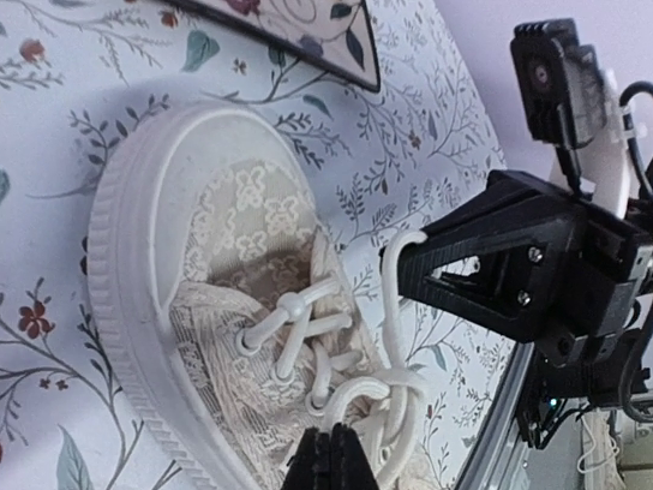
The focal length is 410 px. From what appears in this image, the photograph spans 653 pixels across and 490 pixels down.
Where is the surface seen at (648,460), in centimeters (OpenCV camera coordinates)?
(366.3, 248.3, 321.6)

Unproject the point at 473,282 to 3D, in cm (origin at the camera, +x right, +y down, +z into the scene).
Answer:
(7.0, 1.8, 18.5)

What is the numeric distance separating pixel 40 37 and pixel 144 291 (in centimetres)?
12.5

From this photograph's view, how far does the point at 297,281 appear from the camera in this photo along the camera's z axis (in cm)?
16.2

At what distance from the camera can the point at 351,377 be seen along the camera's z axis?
0.474 feet

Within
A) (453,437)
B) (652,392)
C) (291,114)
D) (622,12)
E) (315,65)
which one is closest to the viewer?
(291,114)

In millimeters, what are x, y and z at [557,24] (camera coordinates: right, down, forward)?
(91, -86, 128)

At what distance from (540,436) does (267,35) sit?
0.488 metres

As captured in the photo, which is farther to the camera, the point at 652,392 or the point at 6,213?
the point at 652,392

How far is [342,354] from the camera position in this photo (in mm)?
145

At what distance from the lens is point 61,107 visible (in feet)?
0.449

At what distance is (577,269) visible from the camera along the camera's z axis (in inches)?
6.07

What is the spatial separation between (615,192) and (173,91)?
0.210 m

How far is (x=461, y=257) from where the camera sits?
158 mm

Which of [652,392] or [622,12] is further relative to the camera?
[622,12]

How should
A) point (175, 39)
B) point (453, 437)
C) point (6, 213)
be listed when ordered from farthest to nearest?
1. point (453, 437)
2. point (175, 39)
3. point (6, 213)

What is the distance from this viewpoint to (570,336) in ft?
0.495

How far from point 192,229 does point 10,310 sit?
75mm

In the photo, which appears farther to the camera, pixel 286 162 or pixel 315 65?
pixel 315 65

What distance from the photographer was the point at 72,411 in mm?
120

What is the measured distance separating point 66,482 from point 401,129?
1.075 feet

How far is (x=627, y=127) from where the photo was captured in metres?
0.135

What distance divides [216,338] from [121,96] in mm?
117
